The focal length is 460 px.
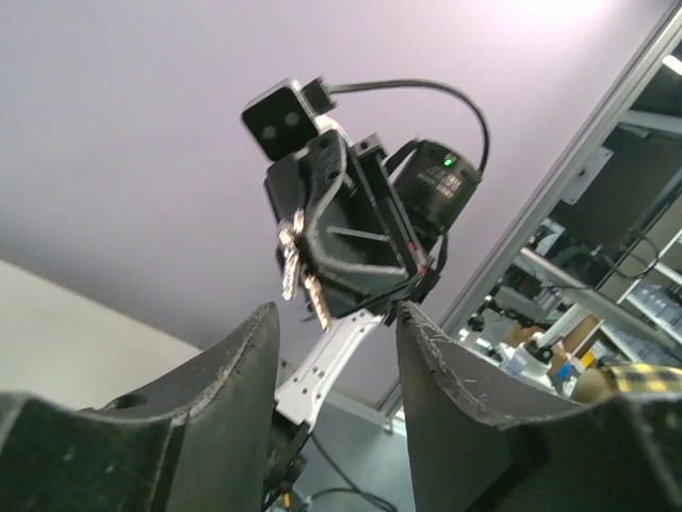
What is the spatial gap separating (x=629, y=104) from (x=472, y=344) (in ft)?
2.88

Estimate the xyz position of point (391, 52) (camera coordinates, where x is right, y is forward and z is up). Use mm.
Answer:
(75, 677, 301)

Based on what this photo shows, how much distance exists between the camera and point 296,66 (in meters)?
0.68

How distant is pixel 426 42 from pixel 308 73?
0.18m

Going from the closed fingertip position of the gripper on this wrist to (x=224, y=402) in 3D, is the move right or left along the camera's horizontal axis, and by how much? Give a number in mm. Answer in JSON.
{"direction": "left", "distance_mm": 18}

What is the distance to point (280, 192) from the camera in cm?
26.0

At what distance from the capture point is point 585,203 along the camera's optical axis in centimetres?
87.4

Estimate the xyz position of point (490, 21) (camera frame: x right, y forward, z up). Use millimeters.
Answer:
(217, 660, 339)

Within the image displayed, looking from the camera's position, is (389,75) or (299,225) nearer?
(299,225)

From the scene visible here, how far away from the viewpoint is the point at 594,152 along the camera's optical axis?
27.86 inches

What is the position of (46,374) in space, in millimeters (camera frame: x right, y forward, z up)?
(-387, 595, -156)

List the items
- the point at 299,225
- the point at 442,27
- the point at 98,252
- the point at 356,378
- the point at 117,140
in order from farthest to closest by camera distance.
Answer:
the point at 356,378, the point at 98,252, the point at 117,140, the point at 442,27, the point at 299,225

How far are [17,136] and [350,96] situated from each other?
526 mm

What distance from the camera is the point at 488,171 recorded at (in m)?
0.74

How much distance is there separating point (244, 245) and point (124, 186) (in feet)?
0.71

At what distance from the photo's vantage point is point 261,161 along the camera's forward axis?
2.422 ft

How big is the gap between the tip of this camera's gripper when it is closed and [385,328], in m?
0.72

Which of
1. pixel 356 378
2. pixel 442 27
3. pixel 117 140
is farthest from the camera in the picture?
pixel 356 378

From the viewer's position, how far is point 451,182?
1.077 ft

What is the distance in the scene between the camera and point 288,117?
0.30 metres

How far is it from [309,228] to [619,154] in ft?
2.85

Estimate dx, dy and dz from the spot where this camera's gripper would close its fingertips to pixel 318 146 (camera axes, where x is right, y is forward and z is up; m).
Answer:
(-0.012, 0.118, 0.082)

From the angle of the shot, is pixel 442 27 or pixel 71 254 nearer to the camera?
pixel 442 27

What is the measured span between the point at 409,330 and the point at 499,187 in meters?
0.70

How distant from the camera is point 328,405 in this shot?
0.84m

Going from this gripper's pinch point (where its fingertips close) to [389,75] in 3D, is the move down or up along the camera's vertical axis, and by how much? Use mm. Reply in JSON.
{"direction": "up", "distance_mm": 290}

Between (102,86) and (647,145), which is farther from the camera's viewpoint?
(647,145)
